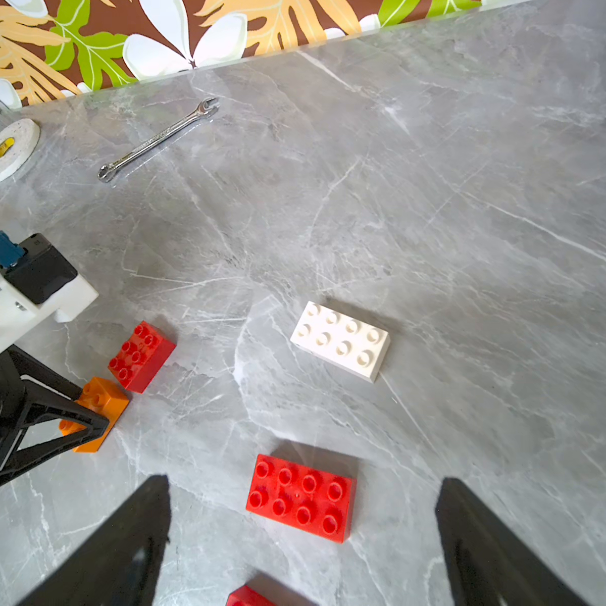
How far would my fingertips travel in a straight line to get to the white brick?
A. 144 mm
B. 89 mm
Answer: A.
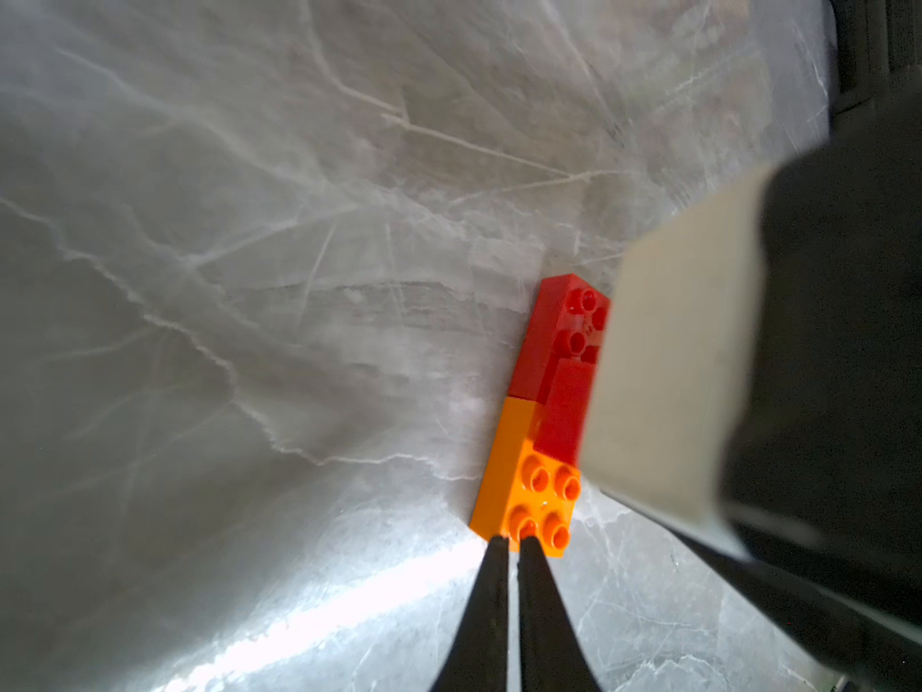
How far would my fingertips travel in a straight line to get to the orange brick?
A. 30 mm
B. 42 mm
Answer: B.
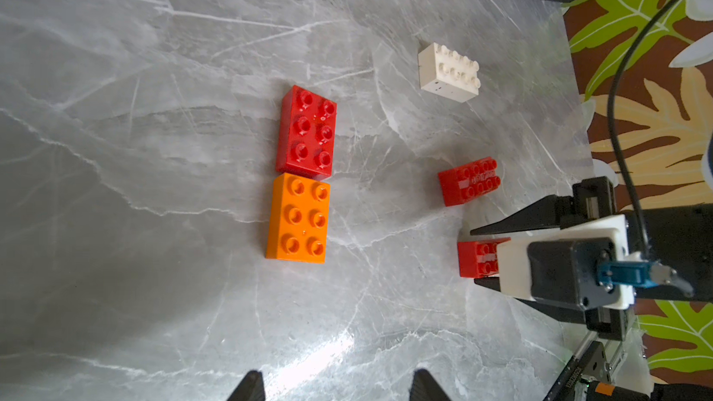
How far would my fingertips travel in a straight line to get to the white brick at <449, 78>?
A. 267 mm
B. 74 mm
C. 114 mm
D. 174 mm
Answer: A.
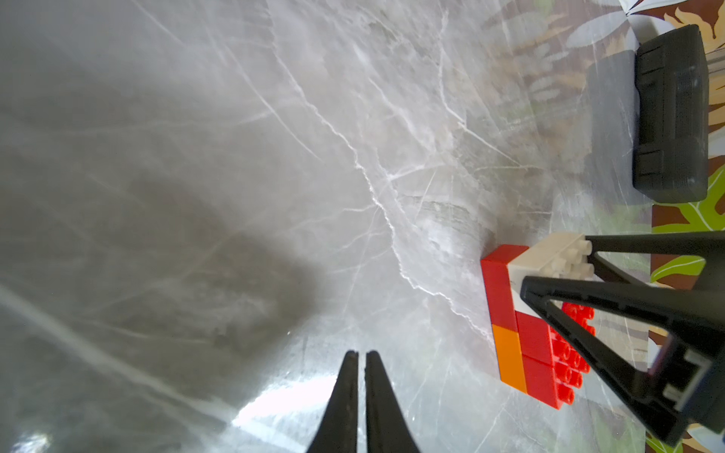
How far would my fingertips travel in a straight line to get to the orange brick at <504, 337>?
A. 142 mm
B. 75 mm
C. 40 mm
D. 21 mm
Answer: A.
